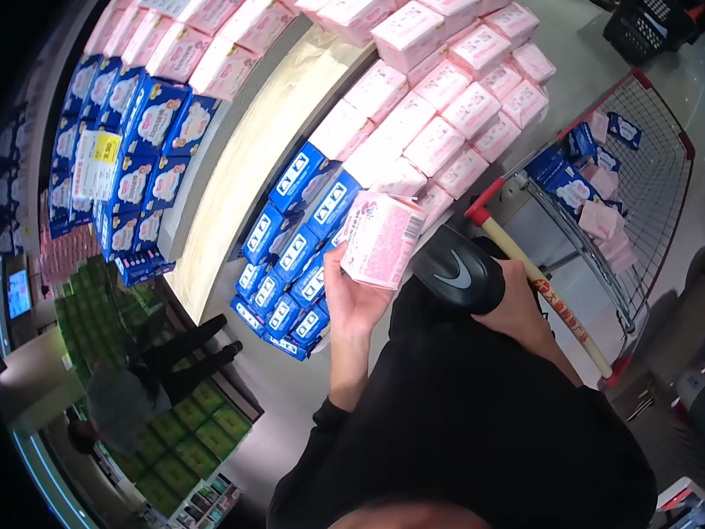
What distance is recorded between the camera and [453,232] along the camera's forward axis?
26.6 cm

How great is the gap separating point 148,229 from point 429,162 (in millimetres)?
670

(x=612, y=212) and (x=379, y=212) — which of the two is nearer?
(x=379, y=212)

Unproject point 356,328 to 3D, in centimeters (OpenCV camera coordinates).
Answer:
(0.4, 7.9, 32.7)

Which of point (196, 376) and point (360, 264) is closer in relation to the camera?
point (360, 264)

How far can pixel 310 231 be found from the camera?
22.07 inches

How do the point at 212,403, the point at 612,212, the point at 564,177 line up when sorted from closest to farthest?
the point at 612,212
the point at 564,177
the point at 212,403

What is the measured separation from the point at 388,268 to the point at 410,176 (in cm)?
21.9

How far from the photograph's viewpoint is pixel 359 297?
1.164 ft

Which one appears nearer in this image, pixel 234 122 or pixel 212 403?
pixel 234 122

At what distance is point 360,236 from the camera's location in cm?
30.8

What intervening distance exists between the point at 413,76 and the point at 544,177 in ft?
1.163

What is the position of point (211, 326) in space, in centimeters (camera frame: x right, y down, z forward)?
(-135.3, 56.2, 225.3)

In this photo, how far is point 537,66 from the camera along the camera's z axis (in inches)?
12.97

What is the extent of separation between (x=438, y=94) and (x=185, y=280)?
74.4 cm

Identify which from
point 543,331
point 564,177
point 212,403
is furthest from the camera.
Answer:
point 212,403

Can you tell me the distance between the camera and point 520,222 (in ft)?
3.515

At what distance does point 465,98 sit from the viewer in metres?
0.383

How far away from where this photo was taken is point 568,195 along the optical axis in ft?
1.414

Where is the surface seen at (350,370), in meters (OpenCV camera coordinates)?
(-0.006, 0.142, 0.345)

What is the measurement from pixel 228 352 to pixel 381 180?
2.352 meters

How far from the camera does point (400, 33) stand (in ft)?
0.938

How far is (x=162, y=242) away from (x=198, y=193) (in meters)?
0.188
